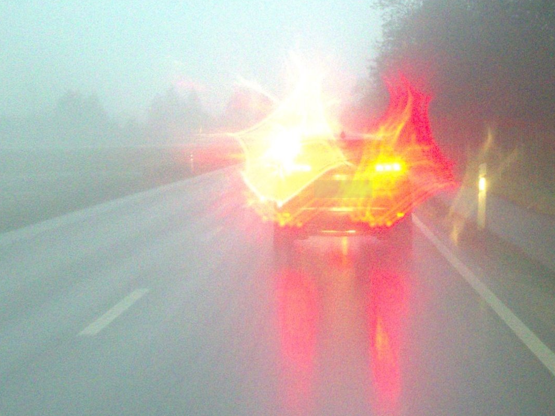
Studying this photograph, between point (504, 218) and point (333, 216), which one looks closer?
point (333, 216)

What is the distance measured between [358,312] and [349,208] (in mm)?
1239

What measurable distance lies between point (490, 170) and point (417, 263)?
24.2 feet

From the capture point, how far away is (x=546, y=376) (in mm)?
11633

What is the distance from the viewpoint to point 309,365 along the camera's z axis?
2126cm

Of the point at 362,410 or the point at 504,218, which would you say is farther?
the point at 504,218

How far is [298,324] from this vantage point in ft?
69.5

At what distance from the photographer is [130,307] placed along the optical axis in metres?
15.2

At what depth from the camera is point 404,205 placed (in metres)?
21.2

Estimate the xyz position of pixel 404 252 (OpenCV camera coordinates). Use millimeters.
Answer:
(1520, 531, 21134)

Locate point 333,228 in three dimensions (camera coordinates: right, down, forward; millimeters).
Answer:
(676, 243, 21284)

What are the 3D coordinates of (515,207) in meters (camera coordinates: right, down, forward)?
(3.82, -0.01, 28.40)

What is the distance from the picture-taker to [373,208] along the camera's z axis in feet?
69.4

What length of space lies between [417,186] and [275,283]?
6.72ft

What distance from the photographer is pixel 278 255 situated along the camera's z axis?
831 inches

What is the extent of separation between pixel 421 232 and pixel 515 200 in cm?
737

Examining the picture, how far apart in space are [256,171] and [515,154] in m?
8.08

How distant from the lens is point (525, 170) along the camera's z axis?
92.3 ft

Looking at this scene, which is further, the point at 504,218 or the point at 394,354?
the point at 504,218

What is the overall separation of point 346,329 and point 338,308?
269 mm

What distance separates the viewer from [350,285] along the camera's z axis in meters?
21.3
